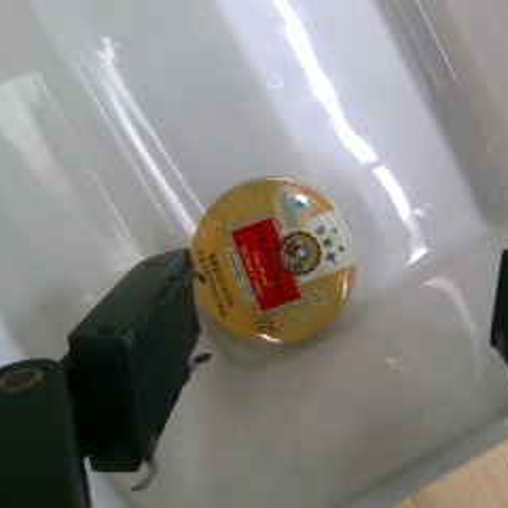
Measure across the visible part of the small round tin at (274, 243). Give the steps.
True size ~ 6.6 cm
Endpoints: (274, 178), (274, 341)
Size in pixels = 341 - 178 = 163 px
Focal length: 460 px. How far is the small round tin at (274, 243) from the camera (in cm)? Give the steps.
Depth = focal length * true size / size in pixels = 460 * 6.6 / 163 = 18.6 cm
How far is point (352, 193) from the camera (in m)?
0.214
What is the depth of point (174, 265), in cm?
9.2
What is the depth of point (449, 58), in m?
0.210
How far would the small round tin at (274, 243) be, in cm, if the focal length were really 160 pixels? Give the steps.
Depth = focal length * true size / size in pixels = 160 * 6.6 / 163 = 6.5 cm
